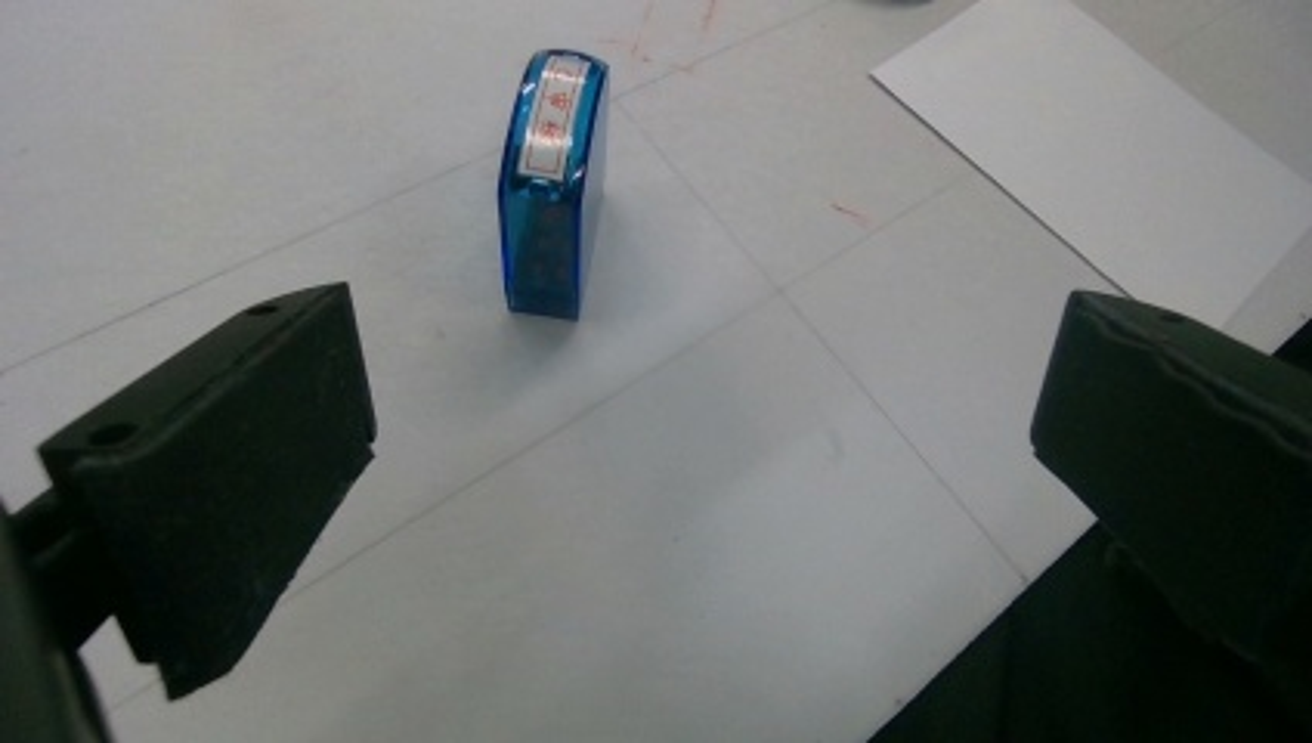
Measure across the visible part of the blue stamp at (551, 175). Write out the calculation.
Real span ≈ 6.9 cm
Edges: (534, 315), (567, 51)
Apparent span = √((567 - 534)² + (315 - 51)²) = 266 px
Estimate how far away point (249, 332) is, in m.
0.07
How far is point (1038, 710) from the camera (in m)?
0.17
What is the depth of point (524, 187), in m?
0.15
